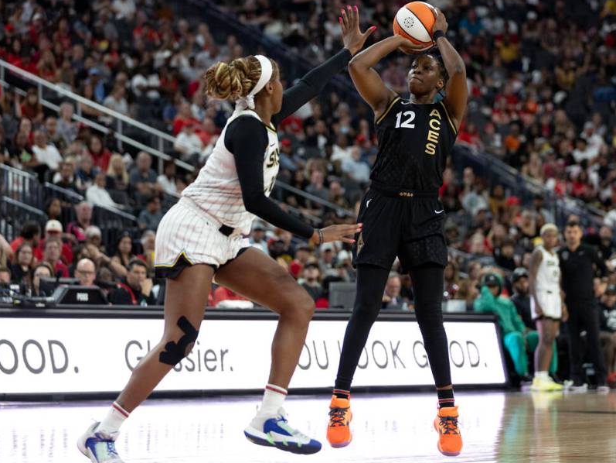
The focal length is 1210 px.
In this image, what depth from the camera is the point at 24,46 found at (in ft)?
63.7

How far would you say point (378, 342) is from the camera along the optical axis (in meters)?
14.1

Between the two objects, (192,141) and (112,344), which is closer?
(112,344)

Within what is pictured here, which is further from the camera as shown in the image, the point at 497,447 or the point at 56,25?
the point at 56,25

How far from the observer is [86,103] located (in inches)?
730

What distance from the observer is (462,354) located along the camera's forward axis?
14.9 m

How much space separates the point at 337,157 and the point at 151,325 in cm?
1008

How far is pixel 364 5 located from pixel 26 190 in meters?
13.5

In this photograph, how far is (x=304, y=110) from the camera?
75.8ft

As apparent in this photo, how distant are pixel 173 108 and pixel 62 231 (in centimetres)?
584

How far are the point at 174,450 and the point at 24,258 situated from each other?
288 inches

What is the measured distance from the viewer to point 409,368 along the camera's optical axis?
1436cm

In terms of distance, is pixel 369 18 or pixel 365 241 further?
pixel 369 18

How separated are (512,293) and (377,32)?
1105 cm

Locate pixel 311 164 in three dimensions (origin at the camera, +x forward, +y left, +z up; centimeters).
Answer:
(2106, -5, 116)

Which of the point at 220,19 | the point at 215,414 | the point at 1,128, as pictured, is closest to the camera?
the point at 215,414

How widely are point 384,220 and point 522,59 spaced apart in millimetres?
22108

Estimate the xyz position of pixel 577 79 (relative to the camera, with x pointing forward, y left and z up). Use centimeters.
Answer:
(2780, -619, 349)

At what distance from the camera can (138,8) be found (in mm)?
22850

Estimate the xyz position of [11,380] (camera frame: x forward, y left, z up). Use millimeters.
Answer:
(11514, 2816, -1412)

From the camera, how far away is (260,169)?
592 cm

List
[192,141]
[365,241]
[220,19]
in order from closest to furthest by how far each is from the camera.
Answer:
[365,241] < [192,141] < [220,19]

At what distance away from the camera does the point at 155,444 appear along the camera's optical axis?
7430mm
